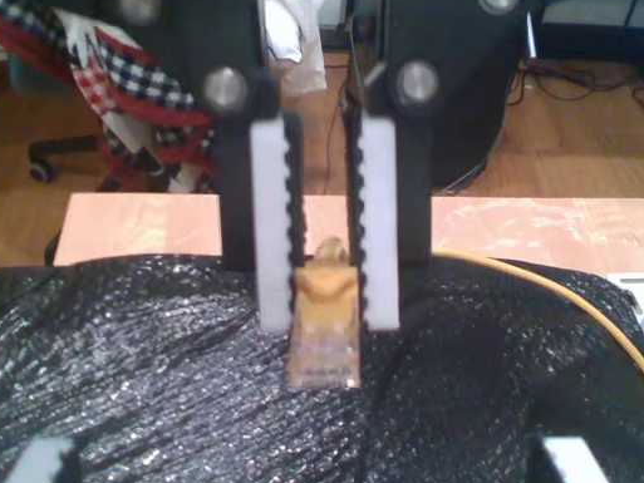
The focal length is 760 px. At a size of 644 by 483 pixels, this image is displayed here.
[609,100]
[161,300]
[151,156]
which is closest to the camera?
[161,300]

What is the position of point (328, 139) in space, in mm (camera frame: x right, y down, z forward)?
(17, -277, 2092)

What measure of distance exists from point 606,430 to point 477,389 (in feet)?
0.261

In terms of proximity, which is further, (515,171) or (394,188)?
(515,171)

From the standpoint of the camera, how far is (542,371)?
49.1 centimetres

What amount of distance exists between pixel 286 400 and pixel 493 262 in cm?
19.1

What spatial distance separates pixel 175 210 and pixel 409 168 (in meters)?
0.561

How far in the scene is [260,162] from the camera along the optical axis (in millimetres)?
158

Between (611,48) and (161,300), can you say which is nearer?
(161,300)

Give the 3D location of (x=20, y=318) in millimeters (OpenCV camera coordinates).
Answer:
(-191, 49, 489)

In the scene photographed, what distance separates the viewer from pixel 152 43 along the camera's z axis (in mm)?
154

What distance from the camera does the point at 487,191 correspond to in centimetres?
204.4

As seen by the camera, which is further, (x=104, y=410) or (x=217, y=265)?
(x=217, y=265)

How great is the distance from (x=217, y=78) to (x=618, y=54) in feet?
8.707

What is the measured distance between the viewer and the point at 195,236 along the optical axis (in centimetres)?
67.5

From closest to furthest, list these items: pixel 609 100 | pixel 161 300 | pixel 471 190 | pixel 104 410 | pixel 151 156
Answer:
1. pixel 104 410
2. pixel 161 300
3. pixel 151 156
4. pixel 471 190
5. pixel 609 100

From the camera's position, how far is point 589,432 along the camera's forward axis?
462mm

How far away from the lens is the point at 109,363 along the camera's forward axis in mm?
469

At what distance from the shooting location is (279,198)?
160 millimetres

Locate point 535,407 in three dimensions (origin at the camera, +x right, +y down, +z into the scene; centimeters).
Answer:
(13.1, 10.2, 47.2)

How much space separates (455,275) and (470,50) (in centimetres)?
40.7

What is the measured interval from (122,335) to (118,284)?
0.043 metres

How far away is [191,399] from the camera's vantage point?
456 millimetres
